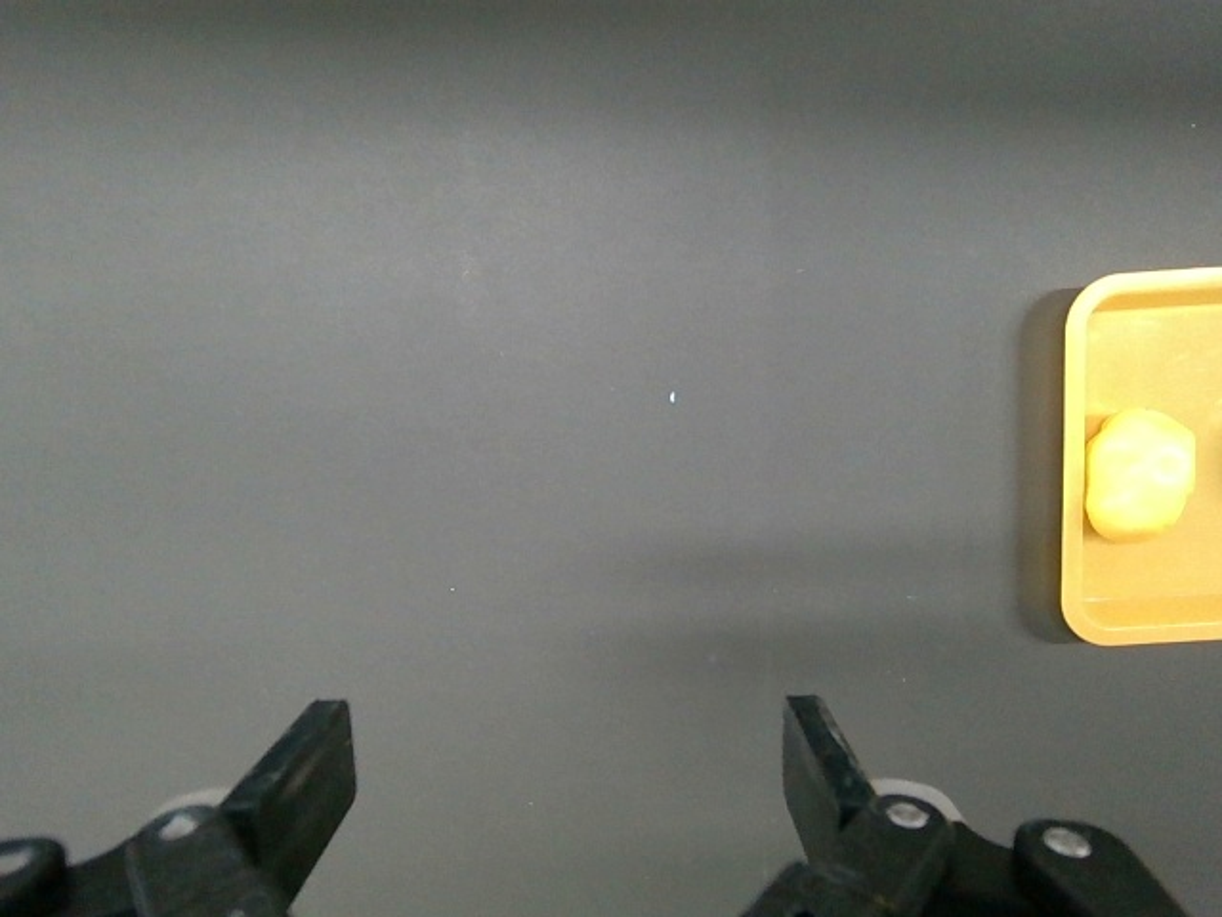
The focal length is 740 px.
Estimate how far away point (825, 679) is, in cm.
56.7
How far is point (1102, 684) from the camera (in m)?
0.565
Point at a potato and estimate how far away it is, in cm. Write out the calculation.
Location: (1140, 474)
Opposite edges: (1140, 407), (1140, 537)
Apparent size = 537 - 407 = 130 px
True size ≈ 8.9 cm
Depth = focal length * true size / apparent size = 740 * 8.9 / 130 = 50.7 cm
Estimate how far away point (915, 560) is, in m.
0.553
